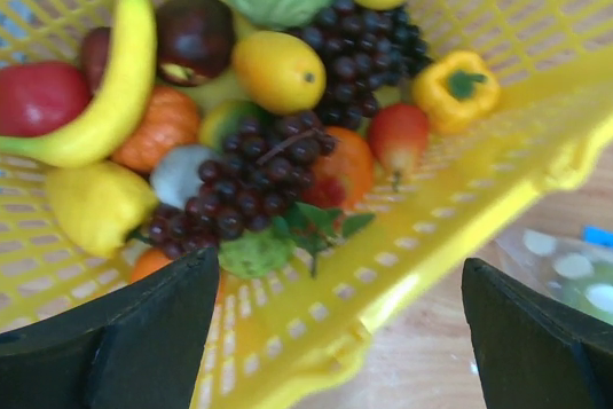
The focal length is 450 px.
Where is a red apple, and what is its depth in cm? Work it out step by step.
Pixel: (32, 97)
Edge pixels: (33, 63), (41, 134)
Size in the image = sqrt((41 - 33)**2 + (134 - 63)**2) = 71 px
Actual size ~ 5.5 cm
Distance = focal length * actual size / size in the image = 450 * 5.5 / 71 = 34.9 cm
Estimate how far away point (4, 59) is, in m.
0.338
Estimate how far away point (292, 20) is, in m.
0.391
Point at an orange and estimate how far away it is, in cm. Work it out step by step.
Pixel: (156, 126)
Edge pixels: (138, 173), (187, 98)
Size in the image = sqrt((187 - 138)**2 + (173 - 98)**2) = 90 px
Actual size ~ 7.4 cm
Distance = focal length * actual size / size in the image = 450 * 7.4 / 90 = 37.0 cm
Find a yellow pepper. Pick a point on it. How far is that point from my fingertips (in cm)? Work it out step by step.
Where the fingertips would meet: at (338, 261), depth ~ 14.9 cm
Yellow pepper: at (457, 91), depth ~ 40.6 cm
Ahead = object depth - fingertip depth = 40.6 - 14.9 = 25.7 cm
Right of the fingertips ~ 10.7 cm
Down from the fingertips ~ -12.3 cm
Total distance = sqrt(ahead**2 + right**2 + down**2) = sqrt(25.7**2 + 10.7**2 + (-12.3)**2) = 30.4 cm
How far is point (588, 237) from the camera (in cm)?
52.4
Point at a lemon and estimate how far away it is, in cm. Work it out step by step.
Pixel: (100, 204)
Edge pixels: (65, 232), (123, 166)
Size in the image = sqrt((123 - 65)**2 + (232 - 166)**2) = 88 px
Actual size ~ 6.7 cm
Distance = focal length * actual size / size in the image = 450 * 6.7 / 88 = 34.3 cm
